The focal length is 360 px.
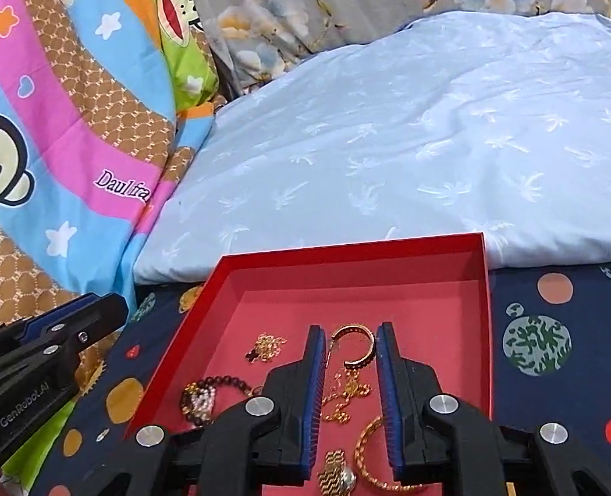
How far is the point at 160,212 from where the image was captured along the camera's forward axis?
1.705ft

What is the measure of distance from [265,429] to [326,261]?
0.776 ft

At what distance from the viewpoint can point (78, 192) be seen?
1.634 ft

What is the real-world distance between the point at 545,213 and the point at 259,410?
0.28 m

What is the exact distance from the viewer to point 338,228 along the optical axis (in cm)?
33.9

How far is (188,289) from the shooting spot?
1.364 ft

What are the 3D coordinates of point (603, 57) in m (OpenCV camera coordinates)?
(0.588, -0.398, 0.466)

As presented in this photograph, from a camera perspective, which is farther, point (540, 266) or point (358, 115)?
point (358, 115)

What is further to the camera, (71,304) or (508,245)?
(508,245)

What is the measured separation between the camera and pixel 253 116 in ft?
2.43

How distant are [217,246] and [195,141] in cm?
38.0

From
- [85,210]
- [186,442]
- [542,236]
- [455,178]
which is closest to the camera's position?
[186,442]

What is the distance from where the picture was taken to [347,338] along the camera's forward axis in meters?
0.28

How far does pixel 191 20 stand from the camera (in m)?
0.78

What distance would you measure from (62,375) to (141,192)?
47.2 centimetres

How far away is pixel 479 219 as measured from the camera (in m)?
0.27

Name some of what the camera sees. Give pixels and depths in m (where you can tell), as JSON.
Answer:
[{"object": "gold band", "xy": [335, 482]}, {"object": "red tray", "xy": [350, 250], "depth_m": 0.289}, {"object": "gold chain", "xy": [344, 398]}, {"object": "bangle", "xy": [370, 457]}]

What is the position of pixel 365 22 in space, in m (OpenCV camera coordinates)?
(0.149, -0.628, 0.854)
